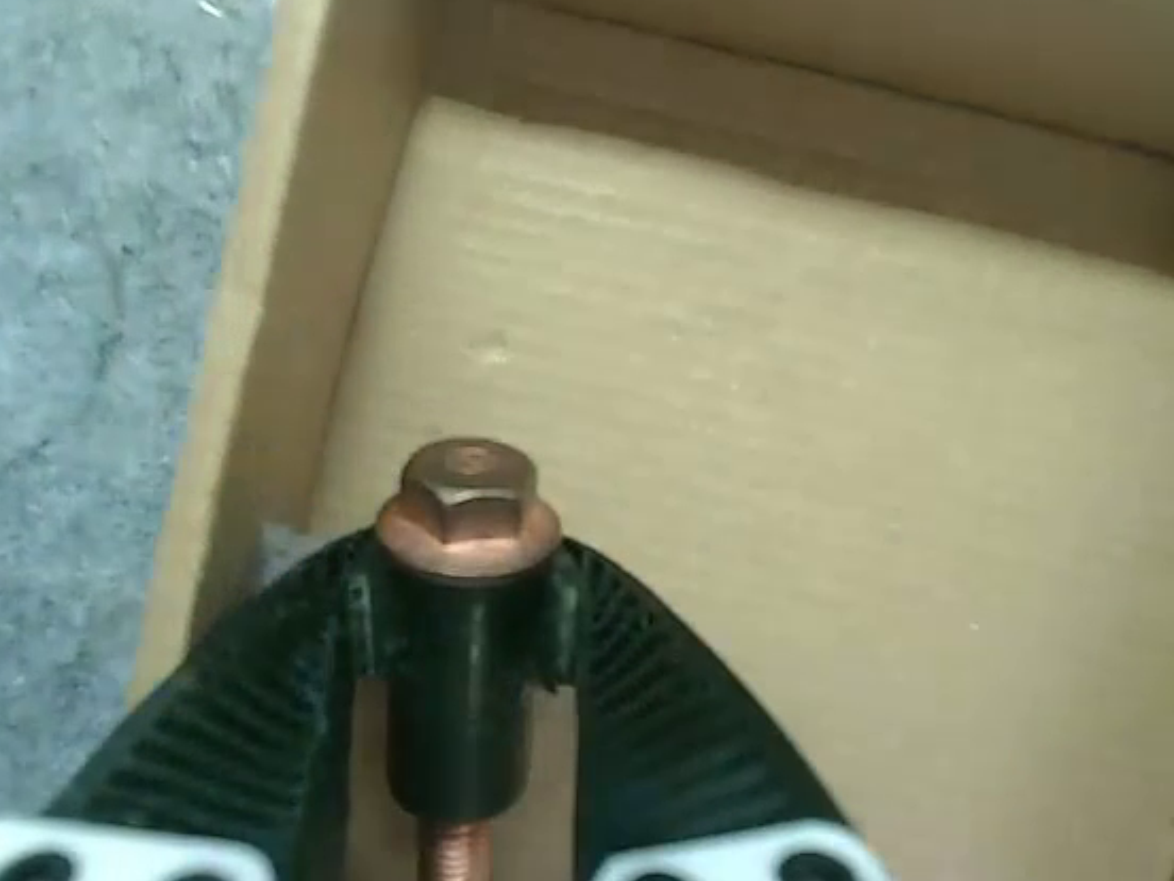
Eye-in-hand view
Between the copper bolt at (466, 513) and the cardboard box, the one that lies farther from the camera is the cardboard box.
A grasp on the copper bolt at (466, 513) requires a jaw opening of about 1.9 cm.
Taking depth into account, the cardboard box at (741, 192) and the copper bolt at (466, 513) are 6.4 cm apart.
